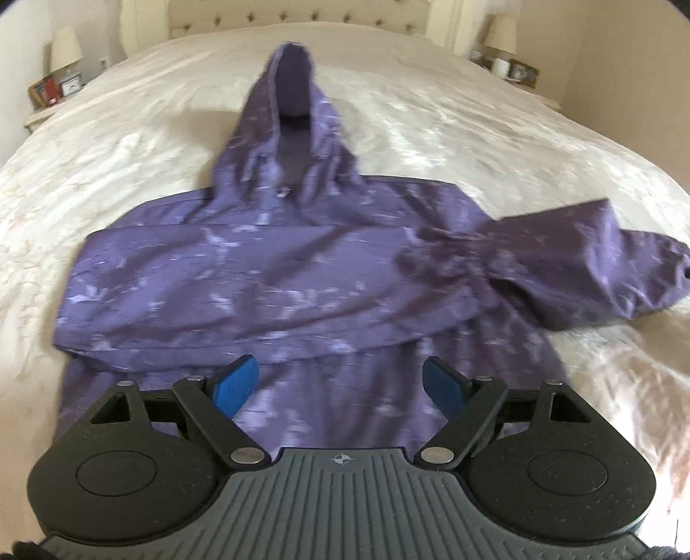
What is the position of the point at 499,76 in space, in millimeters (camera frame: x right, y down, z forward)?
(871, -1165, 1331)

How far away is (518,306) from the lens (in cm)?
29.1

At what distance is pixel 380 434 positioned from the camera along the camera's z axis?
0.217 meters

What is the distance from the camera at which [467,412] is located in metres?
0.077

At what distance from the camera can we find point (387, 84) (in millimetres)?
731

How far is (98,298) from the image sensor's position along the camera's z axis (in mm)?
245

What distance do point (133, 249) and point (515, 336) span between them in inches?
15.39

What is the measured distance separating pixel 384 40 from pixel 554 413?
1524mm

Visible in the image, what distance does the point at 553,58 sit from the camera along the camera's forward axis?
129.9cm

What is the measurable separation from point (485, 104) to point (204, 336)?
2.850 ft

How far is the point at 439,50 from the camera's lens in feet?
3.659

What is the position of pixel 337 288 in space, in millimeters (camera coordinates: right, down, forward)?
(-2, -1, 292)

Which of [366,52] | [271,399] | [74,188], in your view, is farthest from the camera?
[366,52]

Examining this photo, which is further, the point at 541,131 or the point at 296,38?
the point at 296,38

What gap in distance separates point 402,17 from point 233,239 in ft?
5.411

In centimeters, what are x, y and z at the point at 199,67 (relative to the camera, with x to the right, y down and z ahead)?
(-45.8, -72.5, 80.7)

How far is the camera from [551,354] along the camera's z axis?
0.257 meters

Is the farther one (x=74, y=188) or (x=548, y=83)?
(x=548, y=83)

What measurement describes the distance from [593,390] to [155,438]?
35.5 centimetres

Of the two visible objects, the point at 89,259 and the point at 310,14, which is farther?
the point at 310,14

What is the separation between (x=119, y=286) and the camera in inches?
10.17

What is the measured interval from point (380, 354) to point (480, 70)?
4.244 feet

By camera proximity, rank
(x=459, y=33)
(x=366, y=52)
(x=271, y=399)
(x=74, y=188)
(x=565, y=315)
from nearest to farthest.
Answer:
(x=271, y=399) → (x=565, y=315) → (x=74, y=188) → (x=366, y=52) → (x=459, y=33)
